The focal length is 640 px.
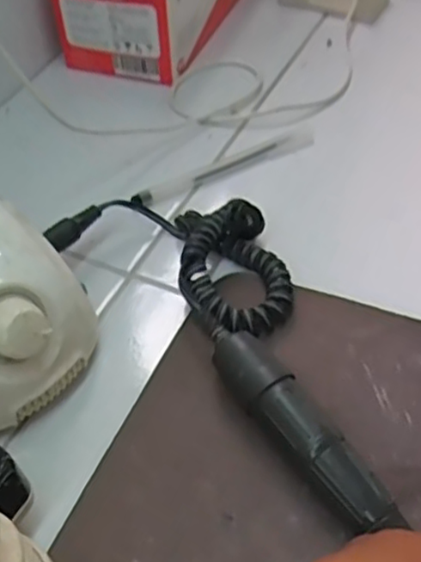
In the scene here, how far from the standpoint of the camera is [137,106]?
22.06 inches

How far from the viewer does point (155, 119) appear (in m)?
0.561

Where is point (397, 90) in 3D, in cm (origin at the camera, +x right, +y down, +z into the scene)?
(18.4, -18.7, 66.8)

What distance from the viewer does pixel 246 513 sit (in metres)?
0.292

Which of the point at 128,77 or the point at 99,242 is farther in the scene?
the point at 128,77

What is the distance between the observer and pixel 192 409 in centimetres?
32.7

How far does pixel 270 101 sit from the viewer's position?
0.569 meters

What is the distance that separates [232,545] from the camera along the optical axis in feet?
0.925

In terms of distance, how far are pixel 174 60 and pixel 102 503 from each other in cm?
37.0

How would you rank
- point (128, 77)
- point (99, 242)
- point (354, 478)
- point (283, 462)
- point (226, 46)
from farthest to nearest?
point (226, 46) > point (128, 77) > point (99, 242) > point (283, 462) > point (354, 478)

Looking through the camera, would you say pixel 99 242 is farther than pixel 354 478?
Yes

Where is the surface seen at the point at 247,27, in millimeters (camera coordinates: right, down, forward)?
(34, -236, 629)

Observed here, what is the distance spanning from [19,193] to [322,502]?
339 mm

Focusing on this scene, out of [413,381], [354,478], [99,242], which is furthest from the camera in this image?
[99,242]

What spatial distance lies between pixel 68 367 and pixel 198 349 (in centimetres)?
7.3

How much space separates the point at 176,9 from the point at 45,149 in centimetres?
14.6

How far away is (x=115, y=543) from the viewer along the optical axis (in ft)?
0.924

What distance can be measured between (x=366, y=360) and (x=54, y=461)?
0.173 metres

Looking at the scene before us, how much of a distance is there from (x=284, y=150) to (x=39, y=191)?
189 millimetres

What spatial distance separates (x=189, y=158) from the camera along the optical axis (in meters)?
0.489

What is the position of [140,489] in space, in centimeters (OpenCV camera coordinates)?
(-3.4, 10.1, 30.1)

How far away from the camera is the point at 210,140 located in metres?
0.495

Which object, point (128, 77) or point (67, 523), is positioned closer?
point (67, 523)
